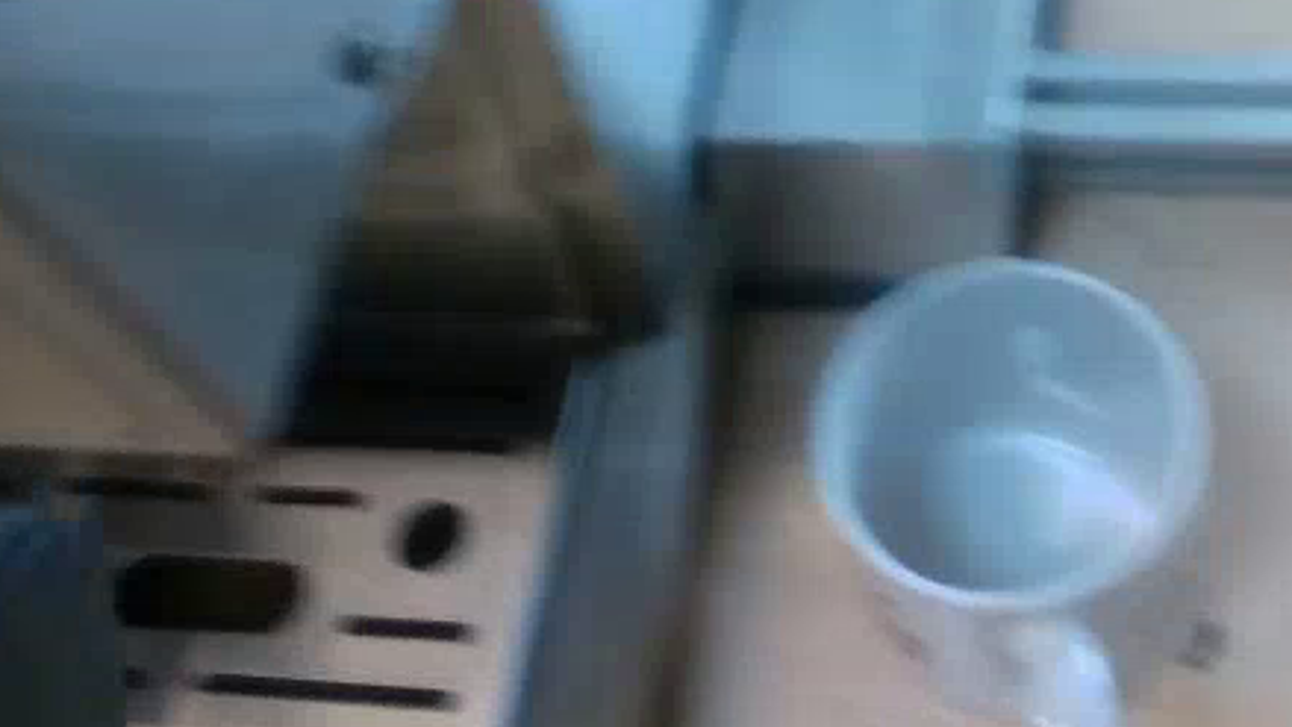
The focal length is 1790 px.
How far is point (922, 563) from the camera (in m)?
0.441
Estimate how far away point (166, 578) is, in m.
0.452
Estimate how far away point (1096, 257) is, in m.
0.518
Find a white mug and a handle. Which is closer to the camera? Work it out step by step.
White mug: pixel (1007, 454), depth: about 45.6 cm
Handle: pixel (1066, 701), depth: about 36.8 cm
Depths: 36.8 < 45.6
Closer to the camera: handle
